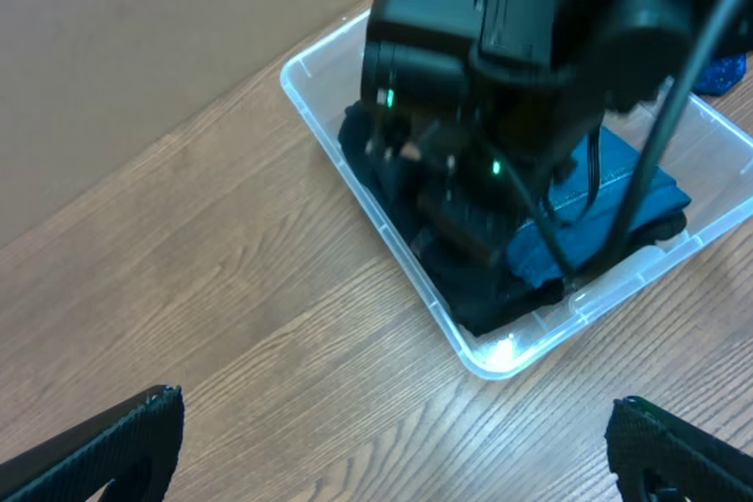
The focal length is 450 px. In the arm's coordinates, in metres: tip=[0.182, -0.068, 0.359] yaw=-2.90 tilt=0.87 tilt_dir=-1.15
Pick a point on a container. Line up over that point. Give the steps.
Container: pixel (727, 172)
Spot straight below the gripper: (478, 436)
Error right in the image ≈ 0.219 m
Error up in the image ≈ 0.197 m
Image right, in the arm's axes = (cos(yaw), sin(yaw)) = (cos(-2.90), sin(-2.90)) = (-0.971, -0.239)
Image up, in the arm's axes = (-sin(yaw), cos(yaw)) = (0.239, -0.971)
Move = error right * image right + error up * image up = 0.219 * (-0.971, -0.239) + 0.197 * (0.239, -0.971) = (-0.166, -0.244) m
Goal = tip + move = (0.182, -0.068) + (-0.166, -0.244) = (0.016, -0.312) m
Length of the move = sqrt((-0.166)^2 + (-0.244)^2) = 0.295 m
Lined up before the move (within 0.02 m)? 0.295 >= 0.02, so no
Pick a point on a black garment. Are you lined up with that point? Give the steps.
Black garment: pixel (488, 297)
Spot straight below the gripper: (478, 436)
Error right in the image ≈ 0.020 m
Error up in the image ≈ 0.110 m
Image right, in the arm's axes = (cos(yaw), sin(yaw)) = (cos(-2.90), sin(-2.90)) = (-0.971, -0.239)
Image up, in the arm's axes = (-sin(yaw), cos(yaw)) = (0.239, -0.971)
Move = error right * image right + error up * image up = 0.020 * (-0.971, -0.239) + 0.110 * (0.239, -0.971) = (0.007, -0.112) m
Goal = tip + move = (0.182, -0.068) + (0.007, -0.112) = (0.189, -0.180) m
Length of the move = sqrt(0.007^2 + (-0.112)^2) = 0.112 m
Lined up (within 0.02 m)? 0.112 >= 0.02, so no
